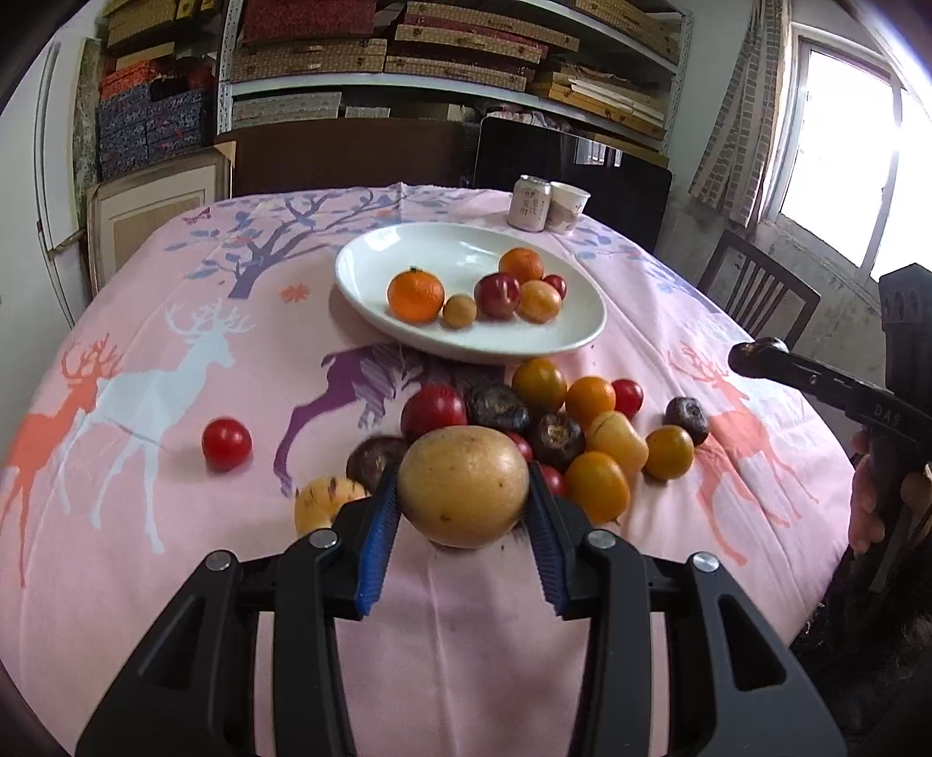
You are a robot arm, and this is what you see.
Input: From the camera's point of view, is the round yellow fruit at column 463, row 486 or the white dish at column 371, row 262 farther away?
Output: the white dish
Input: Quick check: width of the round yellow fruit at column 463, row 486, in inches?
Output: about 1.5 inches
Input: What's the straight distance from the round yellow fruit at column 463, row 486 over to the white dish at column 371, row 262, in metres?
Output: about 0.300 metres
